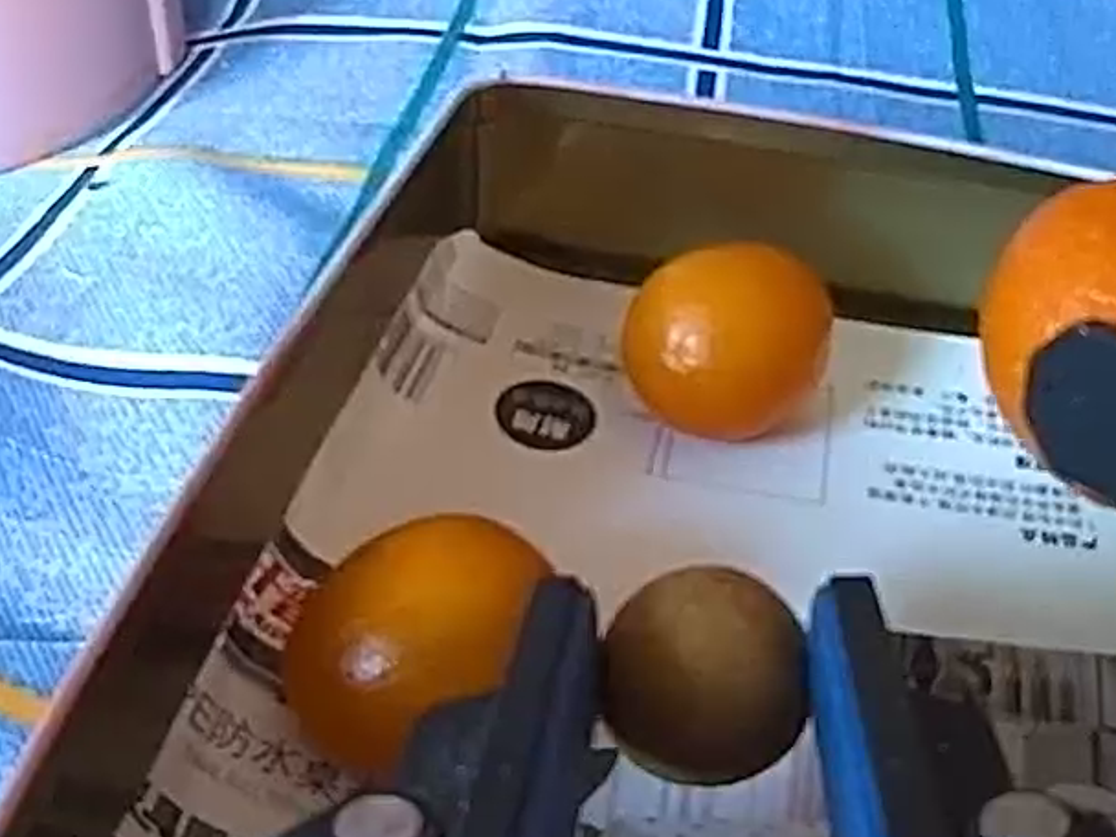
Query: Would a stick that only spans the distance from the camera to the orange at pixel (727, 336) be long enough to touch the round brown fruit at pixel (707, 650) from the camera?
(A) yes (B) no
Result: A
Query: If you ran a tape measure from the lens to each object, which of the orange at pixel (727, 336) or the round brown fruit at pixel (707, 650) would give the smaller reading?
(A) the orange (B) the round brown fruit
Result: B
